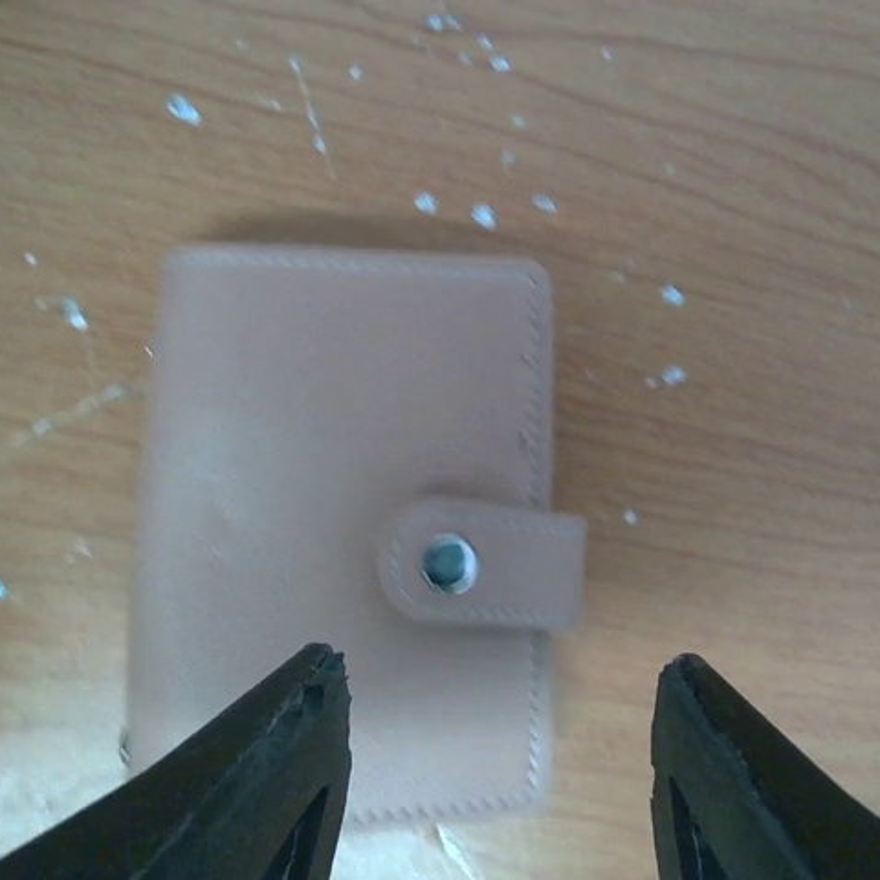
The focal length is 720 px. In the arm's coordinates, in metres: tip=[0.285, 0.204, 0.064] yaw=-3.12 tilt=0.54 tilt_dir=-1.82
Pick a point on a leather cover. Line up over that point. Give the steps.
Leather cover: at (351, 402)
Going straight down, the gripper lands at: (484, 627)
Gap right in the picture ≈ -0.023 m
Gap up in the picture ≈ 0.041 m
Picture right, in the arm's axes = (cos(yaw), sin(yaw)) = (cos(-3.12), sin(-3.12)) = (-1.000, -0.022)
Picture up, in the arm's axes = (-sin(yaw), cos(yaw)) = (0.022, -1.000)
Move = gap right × picture right + gap up × picture up = -0.023 × (-1.000, -0.022) + 0.041 × (0.022, -1.000) = (0.024, -0.040) m
Target = tip + move = (0.285, 0.204) + (0.024, -0.040) = (0.309, 0.164) m
Length of the move = √(0.024² + (-0.040)²) = 0.047 m
Lined up before moving (within 0.02 m)? 0.047 ≥ 0.02, so no
